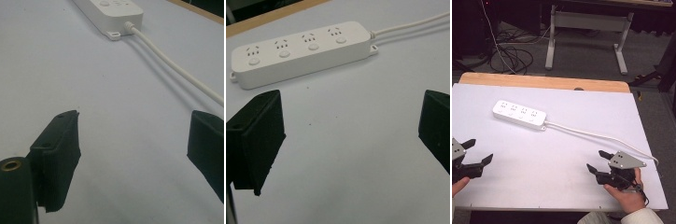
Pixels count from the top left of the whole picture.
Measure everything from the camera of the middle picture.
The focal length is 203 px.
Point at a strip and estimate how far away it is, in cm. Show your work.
Location: (301, 51)
Edge pixels: (233, 70), (369, 36)
Span in pixels = √((369 − 233)² + (70 − 36)²) = 140 px
Real span ≈ 19.7 cm
Depth = focal length × real span / span in pixels = 203 × 19.7 / 140 = 28.6 cm
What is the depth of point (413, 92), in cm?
26.4
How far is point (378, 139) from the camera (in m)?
0.22
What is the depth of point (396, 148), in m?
0.21
